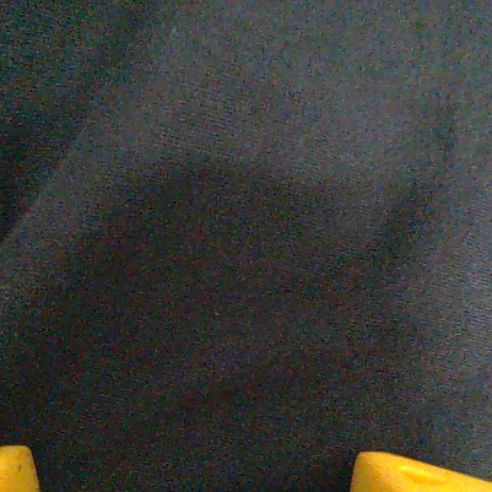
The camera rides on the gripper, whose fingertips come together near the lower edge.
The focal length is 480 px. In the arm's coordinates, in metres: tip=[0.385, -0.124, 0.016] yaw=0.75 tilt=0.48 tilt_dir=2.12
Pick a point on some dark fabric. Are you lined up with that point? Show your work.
Dark fabric: at (206, 250)
Going straight down, the gripper lands at: (192, 471)
Gap right in the picture ≈ 0.003 m
Gap up in the picture ≈ 0.044 m
Picture right, in the arm's axes = (cos(yaw), sin(yaw)) = (cos(0.75), sin(0.75)) = (0.732, 0.682)
Picture up, in the arm's axes = (-sin(yaw), cos(yaw)) = (-0.682, 0.732)
Move = gap right * picture right + gap up * picture up = 0.003 * (0.732, 0.682) + 0.044 * (-0.682, 0.732) = (-0.028, 0.034) m
Goal = tip + move = (0.385, -0.124) + (-0.028, 0.034) = (0.357, -0.090) m
Distance to move = sqrt((-0.028)^2 + 0.034^2) = 0.044 m
Lined up (within 0.02 m)? 0.044 >= 0.02, so no
